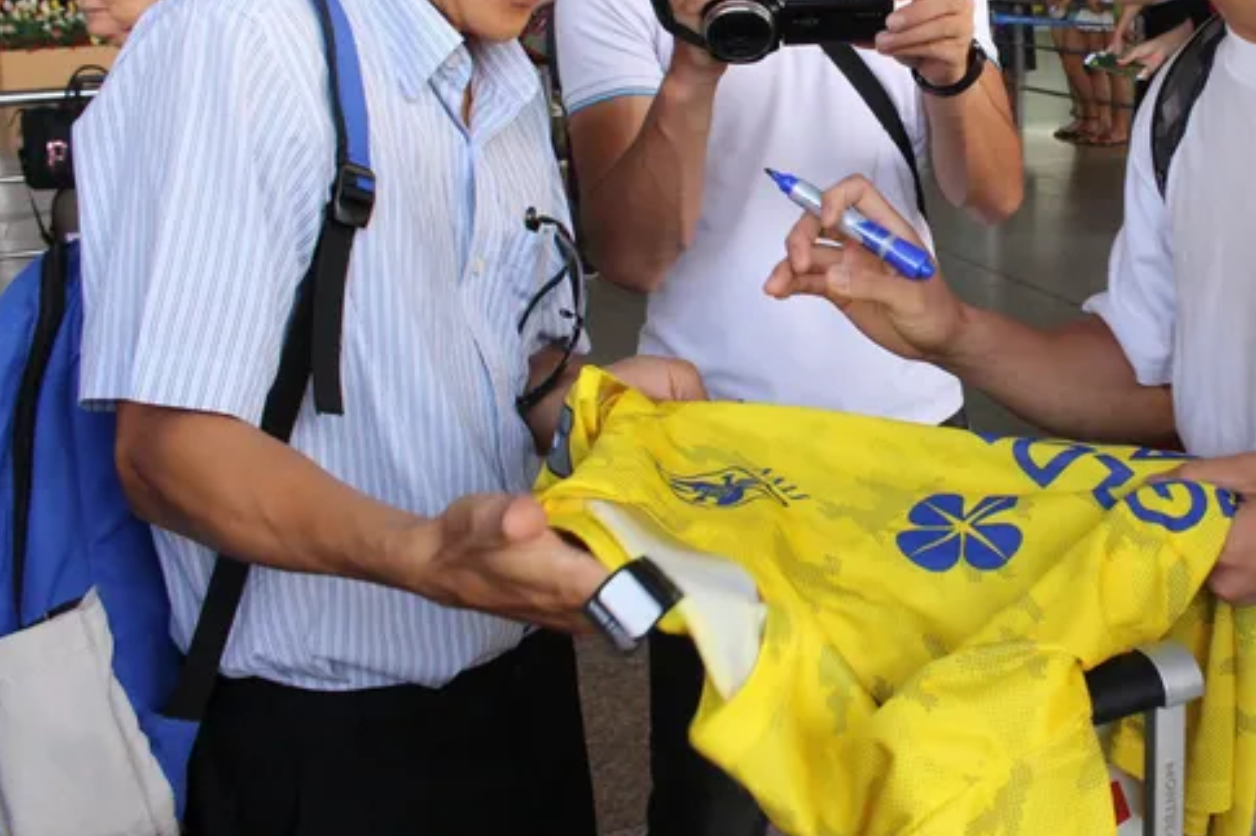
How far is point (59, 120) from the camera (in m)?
3.805
